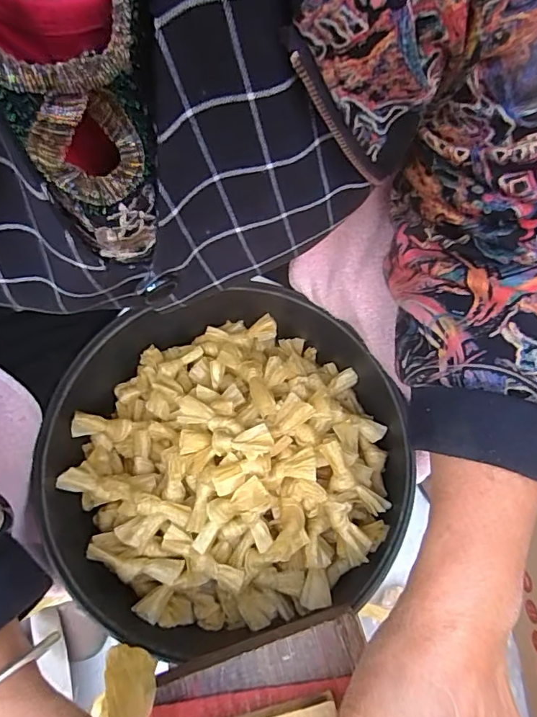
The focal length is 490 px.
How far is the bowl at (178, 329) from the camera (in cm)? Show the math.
Opposite edges: (33, 466), (416, 469)
Actual size ≈ 33.9 cm
Apparent size = √((416 − 33)² + (469 − 466)²) = 383 px
Depth = focal length × actual size / apparent size = 490 × 33.9 / 383 = 43.4 cm
